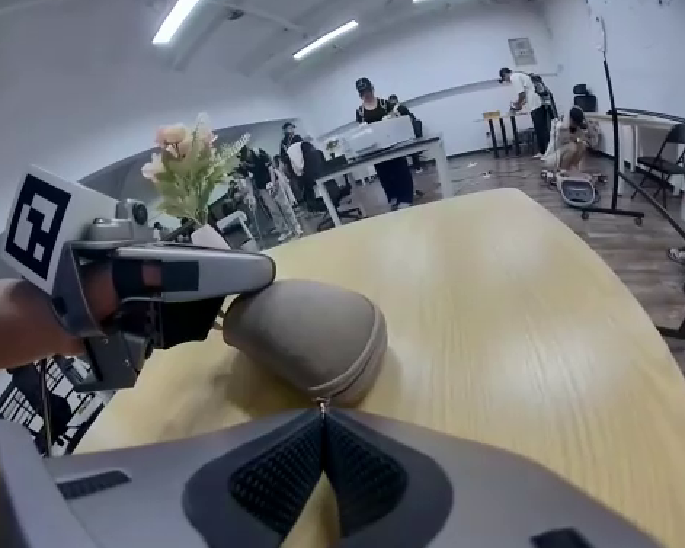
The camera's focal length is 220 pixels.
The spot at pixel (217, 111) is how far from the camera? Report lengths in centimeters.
About 301.6 cm from the camera.
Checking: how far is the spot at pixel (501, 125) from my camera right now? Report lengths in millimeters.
About 3354 mm.
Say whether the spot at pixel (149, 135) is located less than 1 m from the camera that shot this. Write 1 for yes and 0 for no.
0
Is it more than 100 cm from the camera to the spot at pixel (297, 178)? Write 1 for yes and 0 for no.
1
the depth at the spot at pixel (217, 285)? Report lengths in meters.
About 0.128 m.
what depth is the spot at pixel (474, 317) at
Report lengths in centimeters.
14.4 cm.
